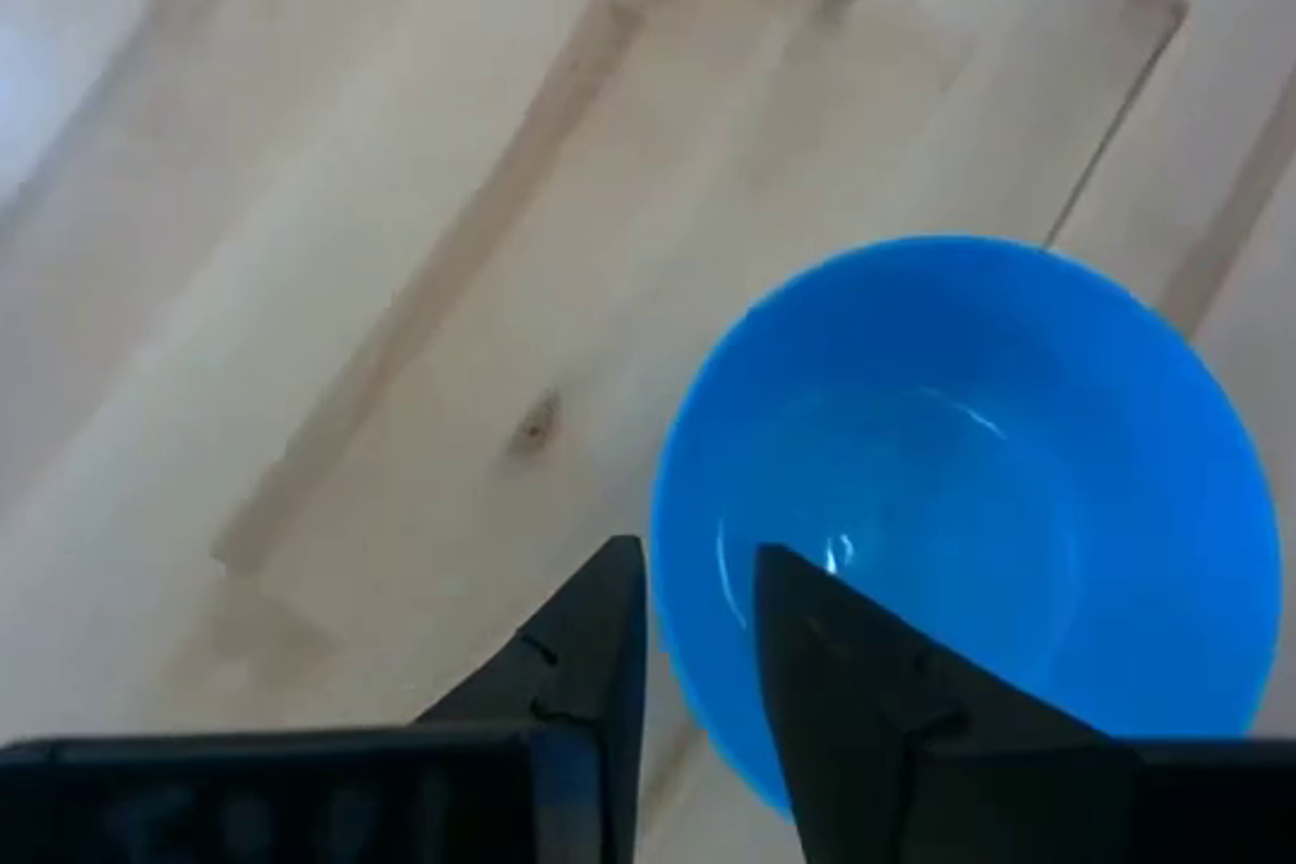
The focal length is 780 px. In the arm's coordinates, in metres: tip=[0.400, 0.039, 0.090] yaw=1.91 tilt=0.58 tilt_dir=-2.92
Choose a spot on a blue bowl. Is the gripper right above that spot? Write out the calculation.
Blue bowl: pixel (958, 428)
Spot straight below the gripper: (669, 589)
Offset right in the image ≈ 0.074 m
Offset up in the image ≈ 0.040 m
Image right, in the arm's axes = (cos(yaw), sin(yaw)) = (cos(1.91), sin(1.91)) = (-0.333, 0.943)
Image up, in the arm's axes = (-sin(yaw), cos(yaw)) = (-0.943, -0.333)
Move = offset right · image right + offset up · image up = 0.074 · (-0.333, 0.943) + 0.040 · (-0.943, -0.333) = (-0.062, 0.056) m
Goal = tip + move = (0.400, 0.039) + (-0.062, 0.056) = (0.338, 0.095) m
Distance to move = √((-0.062)² + 0.056²) = 0.084 m
Lined up (within 0.02 m)? 0.084 ≥ 0.02, so no
